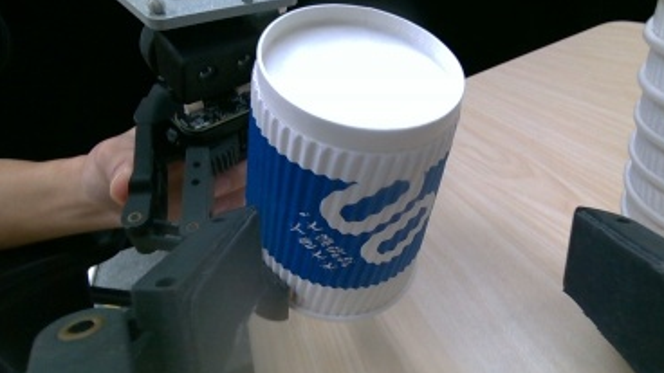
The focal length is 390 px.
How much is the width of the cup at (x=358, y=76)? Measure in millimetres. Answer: 55 mm, roughly.
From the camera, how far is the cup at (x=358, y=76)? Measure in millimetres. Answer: Its depth is about 106 mm.
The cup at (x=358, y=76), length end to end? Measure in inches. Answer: Roughly 4.1 in.
